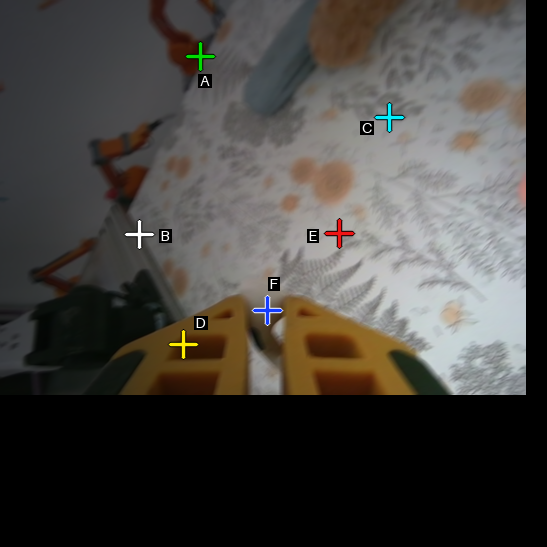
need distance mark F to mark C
It's about 266 mm.
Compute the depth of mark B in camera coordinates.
Roughly 575 mm.
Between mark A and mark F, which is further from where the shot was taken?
Mark A is farther.
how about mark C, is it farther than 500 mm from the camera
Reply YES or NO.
NO.
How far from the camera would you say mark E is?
Roughly 310 mm from the viewpoint.
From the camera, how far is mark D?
Depth: 71 mm.
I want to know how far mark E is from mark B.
Approximately 397 mm.
